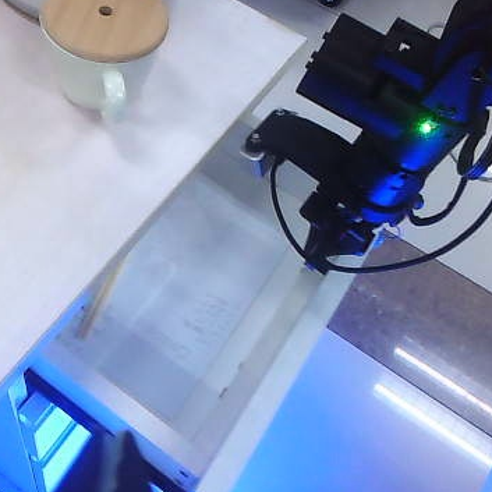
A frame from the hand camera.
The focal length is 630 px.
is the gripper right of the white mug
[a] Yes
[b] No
[a] Yes
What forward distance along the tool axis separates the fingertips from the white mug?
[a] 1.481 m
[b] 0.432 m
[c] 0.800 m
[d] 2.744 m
[b] 0.432 m
